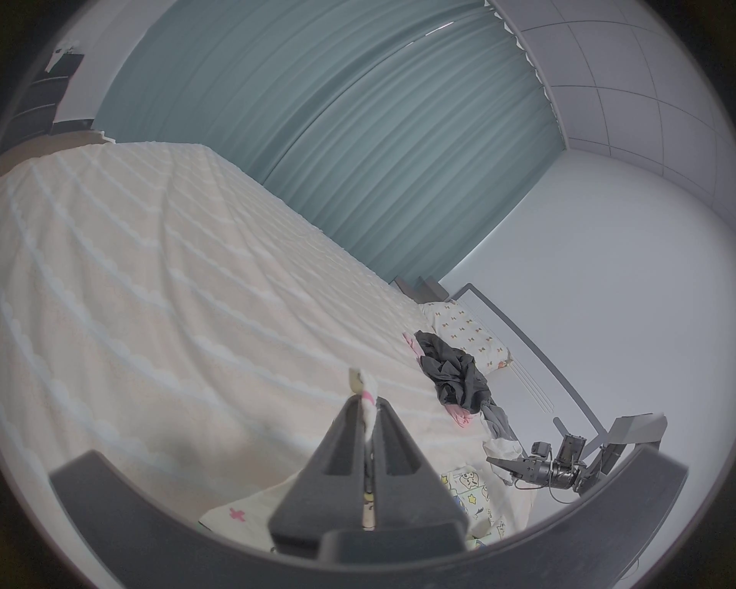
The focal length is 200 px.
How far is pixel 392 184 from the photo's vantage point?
1289mm

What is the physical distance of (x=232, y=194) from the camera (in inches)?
20.87

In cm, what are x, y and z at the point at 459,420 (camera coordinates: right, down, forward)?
(29.6, 40.4, 53.5)

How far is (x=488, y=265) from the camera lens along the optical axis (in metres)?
1.576

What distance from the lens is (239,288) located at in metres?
0.304

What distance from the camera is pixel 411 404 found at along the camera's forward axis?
0.436 meters

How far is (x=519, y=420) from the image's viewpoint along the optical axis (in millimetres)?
849

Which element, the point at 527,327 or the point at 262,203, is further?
the point at 527,327

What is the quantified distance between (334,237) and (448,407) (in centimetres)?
126.8

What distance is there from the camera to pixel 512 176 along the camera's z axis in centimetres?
140.8

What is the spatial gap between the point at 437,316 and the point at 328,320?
105.9cm

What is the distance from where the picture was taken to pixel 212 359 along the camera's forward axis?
18.8cm

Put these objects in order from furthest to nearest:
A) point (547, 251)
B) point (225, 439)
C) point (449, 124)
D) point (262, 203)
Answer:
point (547, 251), point (449, 124), point (262, 203), point (225, 439)

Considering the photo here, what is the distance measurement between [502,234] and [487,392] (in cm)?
160.3

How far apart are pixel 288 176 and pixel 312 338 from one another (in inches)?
46.78

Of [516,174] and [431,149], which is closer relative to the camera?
[431,149]

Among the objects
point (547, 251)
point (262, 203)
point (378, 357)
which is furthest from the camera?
point (547, 251)

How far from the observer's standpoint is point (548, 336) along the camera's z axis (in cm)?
97.8

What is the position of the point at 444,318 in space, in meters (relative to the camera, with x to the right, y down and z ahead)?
(0.542, 0.170, 1.332)

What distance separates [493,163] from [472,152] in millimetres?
251

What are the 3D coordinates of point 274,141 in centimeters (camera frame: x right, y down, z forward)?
(-56.3, -93.1, 95.2)

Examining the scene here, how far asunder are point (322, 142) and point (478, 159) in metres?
1.203
